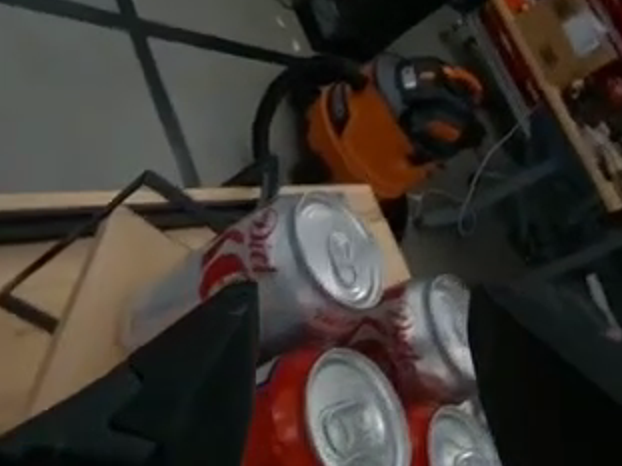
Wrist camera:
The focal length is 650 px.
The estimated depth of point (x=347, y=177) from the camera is 226.9cm.
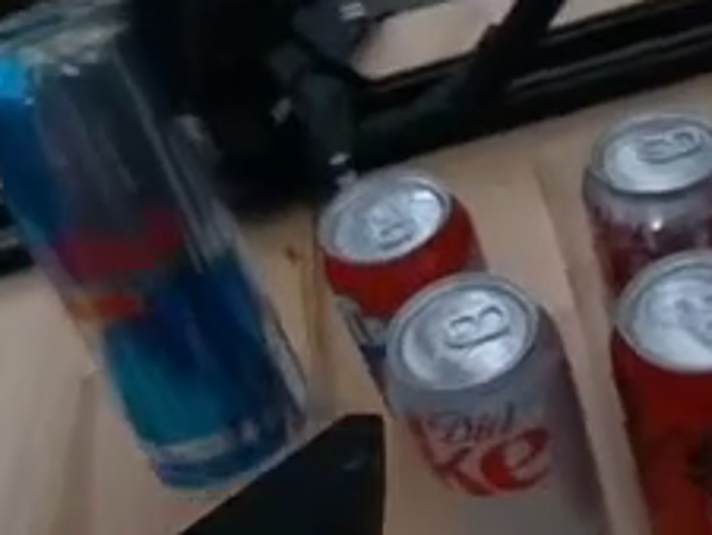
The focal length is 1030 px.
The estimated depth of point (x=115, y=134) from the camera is 25.1cm.
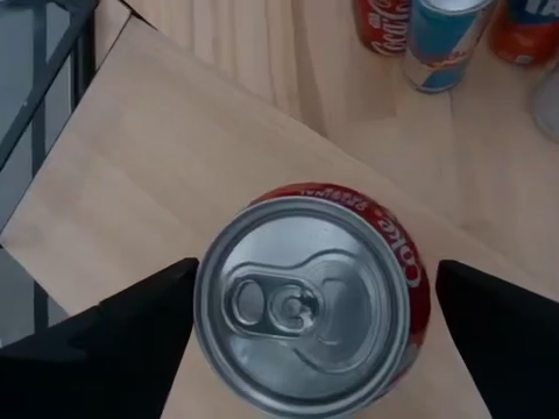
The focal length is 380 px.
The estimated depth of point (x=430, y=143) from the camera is 33.6cm.
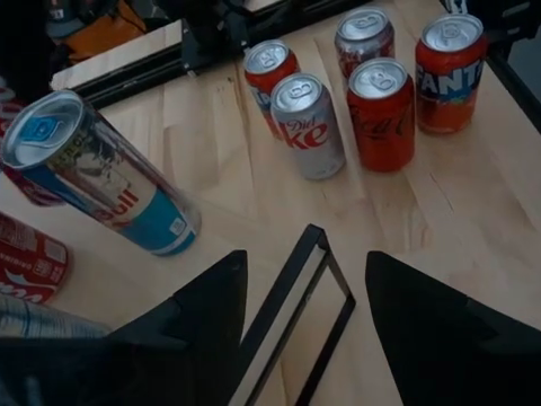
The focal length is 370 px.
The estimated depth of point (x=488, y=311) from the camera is 6.8cm.
